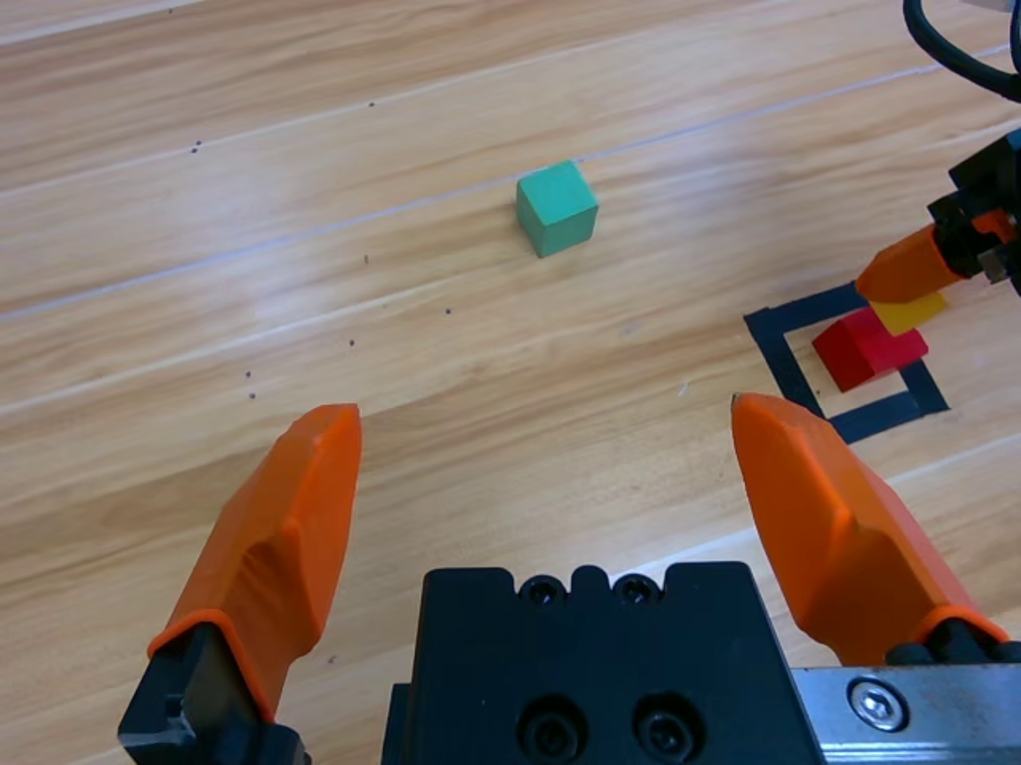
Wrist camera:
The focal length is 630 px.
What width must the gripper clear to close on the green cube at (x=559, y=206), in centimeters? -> roughly 5.2 cm
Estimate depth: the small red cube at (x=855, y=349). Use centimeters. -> roughly 37.6 cm
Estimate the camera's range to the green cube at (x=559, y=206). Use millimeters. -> roughly 405 mm
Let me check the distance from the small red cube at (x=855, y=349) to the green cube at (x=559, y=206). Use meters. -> roughly 0.202 m
